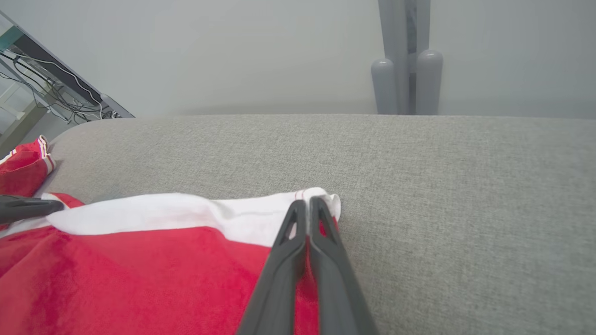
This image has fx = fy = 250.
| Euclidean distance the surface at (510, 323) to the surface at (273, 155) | 173 millimeters |
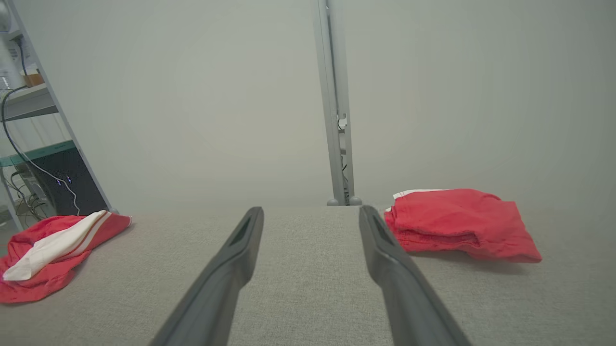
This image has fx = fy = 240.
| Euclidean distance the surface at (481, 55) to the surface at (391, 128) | 264 millimeters |
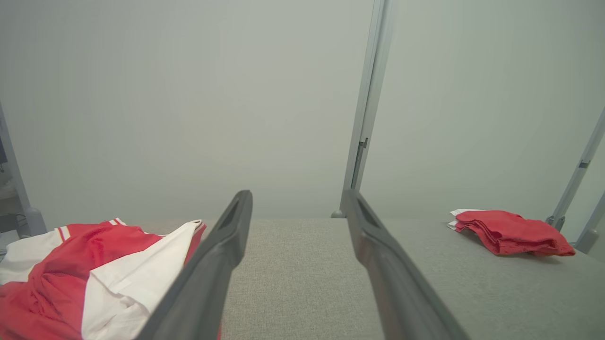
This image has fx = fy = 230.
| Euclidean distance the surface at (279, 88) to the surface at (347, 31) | 248 millimeters |
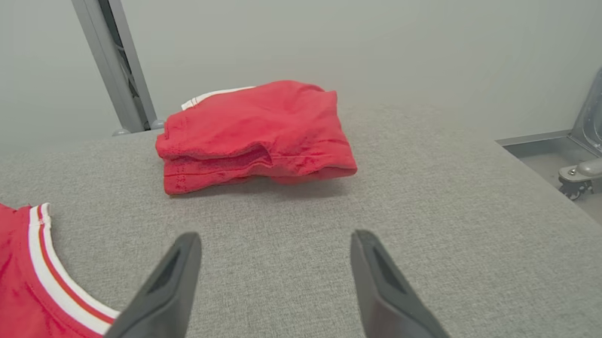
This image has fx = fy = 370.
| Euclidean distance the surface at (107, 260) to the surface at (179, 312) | 192 millimeters |
